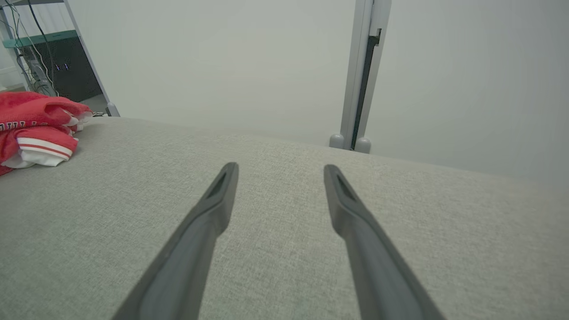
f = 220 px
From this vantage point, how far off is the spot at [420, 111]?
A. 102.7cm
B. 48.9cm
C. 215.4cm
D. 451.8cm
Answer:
B.
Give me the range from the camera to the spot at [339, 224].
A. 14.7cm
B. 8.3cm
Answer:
B.
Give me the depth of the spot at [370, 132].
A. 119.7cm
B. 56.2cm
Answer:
B.
